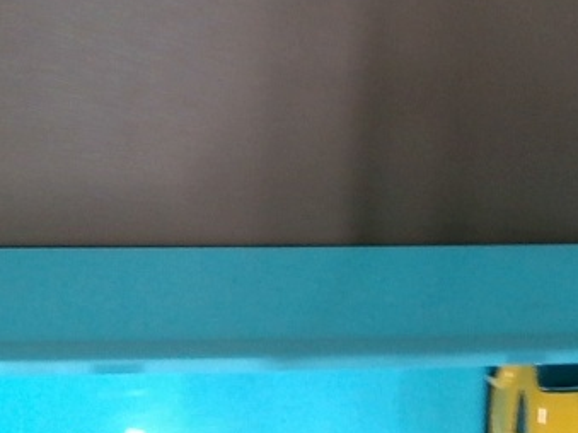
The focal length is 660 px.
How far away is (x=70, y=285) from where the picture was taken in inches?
8.00

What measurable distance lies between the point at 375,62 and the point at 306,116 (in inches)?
1.24

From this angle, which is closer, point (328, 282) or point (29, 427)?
point (328, 282)

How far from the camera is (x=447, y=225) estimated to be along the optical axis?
249 mm

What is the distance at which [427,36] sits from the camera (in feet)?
0.750

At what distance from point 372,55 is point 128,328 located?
126 mm

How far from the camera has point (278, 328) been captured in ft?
0.548

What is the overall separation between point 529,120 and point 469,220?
0.044 meters

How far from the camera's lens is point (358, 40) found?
0.751 ft

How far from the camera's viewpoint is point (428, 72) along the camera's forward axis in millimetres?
232

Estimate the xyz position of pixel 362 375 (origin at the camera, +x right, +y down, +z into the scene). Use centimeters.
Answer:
(3.0, 6.4, 26.7)

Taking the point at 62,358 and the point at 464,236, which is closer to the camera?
the point at 62,358

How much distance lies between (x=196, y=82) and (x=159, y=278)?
71 mm

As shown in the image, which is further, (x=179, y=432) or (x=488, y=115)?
(x=179, y=432)

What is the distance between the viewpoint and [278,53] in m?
0.230

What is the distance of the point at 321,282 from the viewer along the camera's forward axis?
8.02 inches

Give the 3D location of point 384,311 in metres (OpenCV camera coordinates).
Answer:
(0.026, 0.025, 0.177)

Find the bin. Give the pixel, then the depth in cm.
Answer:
(307, 307), 18.1 cm
